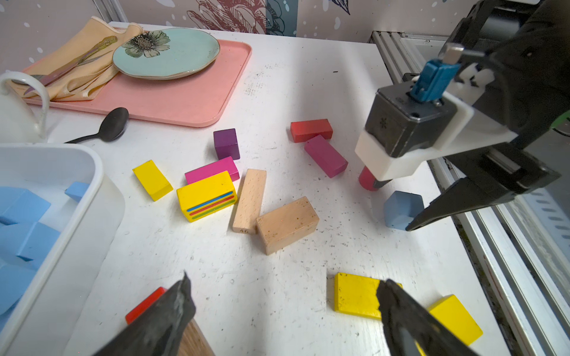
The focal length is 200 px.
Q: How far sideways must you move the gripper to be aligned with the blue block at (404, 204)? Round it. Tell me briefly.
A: Something like 5 in right.
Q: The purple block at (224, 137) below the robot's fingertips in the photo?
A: No.
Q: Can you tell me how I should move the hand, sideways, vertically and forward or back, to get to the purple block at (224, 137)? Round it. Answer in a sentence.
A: Move 3 in left, 0 in up and 8 in forward.
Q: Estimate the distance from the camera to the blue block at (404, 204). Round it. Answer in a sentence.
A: The camera is 8 in from the blue block at (404, 204).
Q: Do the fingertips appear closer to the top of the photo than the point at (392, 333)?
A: Yes.
